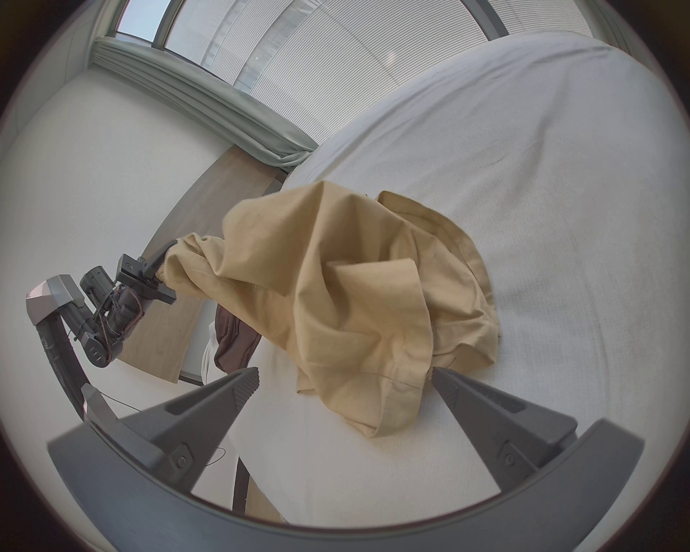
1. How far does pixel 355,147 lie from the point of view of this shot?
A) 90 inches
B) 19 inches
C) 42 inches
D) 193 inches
B
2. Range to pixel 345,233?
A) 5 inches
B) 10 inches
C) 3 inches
A
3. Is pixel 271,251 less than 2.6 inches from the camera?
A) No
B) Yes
A
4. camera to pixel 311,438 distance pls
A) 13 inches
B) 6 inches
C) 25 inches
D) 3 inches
B
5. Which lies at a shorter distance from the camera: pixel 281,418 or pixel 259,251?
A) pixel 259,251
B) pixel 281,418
A
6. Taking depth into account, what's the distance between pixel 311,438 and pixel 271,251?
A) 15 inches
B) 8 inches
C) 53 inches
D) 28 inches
B
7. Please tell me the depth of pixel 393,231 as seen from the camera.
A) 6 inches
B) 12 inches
A
